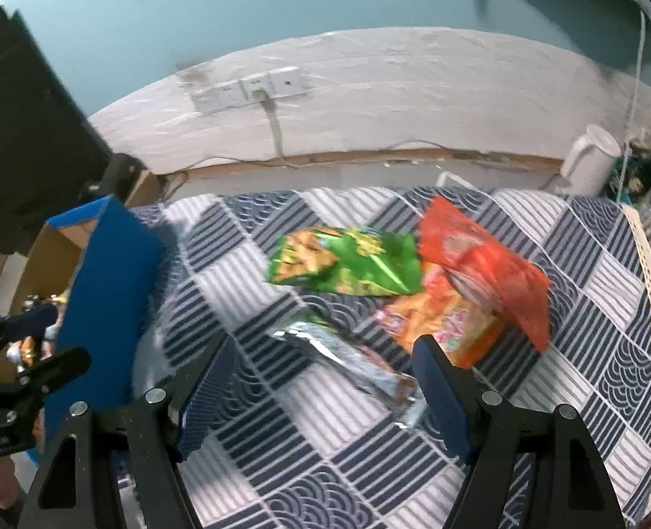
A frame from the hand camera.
The camera is separated from the spot at pixel (215, 199) by 13.3 inches.
The distance from the camera to the spot at pixel (500, 213) is 10.3 inches.
Seen from the camera, the spot at pixel (383, 276) lies at a depth of 8.9 inches.
The spot at pixel (507, 353) sits 8.6 inches from the camera.
The additional distance from the camera to the spot at pixel (146, 99), beyond the spot at pixel (480, 260), is 19.0 inches.
The depth of the spot at pixel (375, 298) is 10.5 inches.
